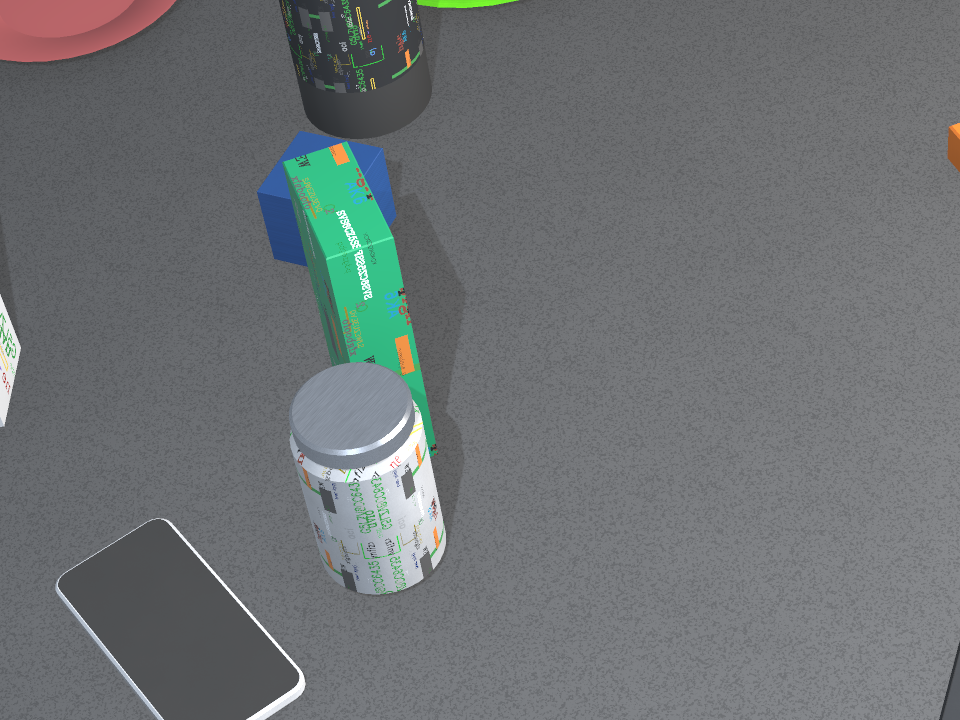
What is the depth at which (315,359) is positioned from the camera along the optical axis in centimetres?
137.5

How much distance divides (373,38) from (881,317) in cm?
37.1

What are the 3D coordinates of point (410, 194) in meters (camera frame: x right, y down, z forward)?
(-0.045, -0.107, 1.466)

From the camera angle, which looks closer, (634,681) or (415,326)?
(634,681)

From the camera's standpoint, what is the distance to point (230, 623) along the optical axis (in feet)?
4.051

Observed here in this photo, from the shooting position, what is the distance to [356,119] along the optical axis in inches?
58.92

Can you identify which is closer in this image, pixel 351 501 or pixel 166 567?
pixel 351 501

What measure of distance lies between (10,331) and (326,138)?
22.9cm

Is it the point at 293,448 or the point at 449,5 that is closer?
the point at 293,448

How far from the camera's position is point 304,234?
1.248 m

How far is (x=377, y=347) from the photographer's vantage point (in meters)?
1.235

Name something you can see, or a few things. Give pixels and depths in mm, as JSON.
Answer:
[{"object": "box", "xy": [354, 269], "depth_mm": 1190}]

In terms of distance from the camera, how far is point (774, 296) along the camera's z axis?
136.5 cm

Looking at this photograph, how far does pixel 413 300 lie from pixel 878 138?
317mm

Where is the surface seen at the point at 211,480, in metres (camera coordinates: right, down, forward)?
(-0.156, 0.070, 1.318)

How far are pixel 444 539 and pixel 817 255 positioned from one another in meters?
0.307

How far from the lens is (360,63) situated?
4.798ft

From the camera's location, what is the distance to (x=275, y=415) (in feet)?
4.420
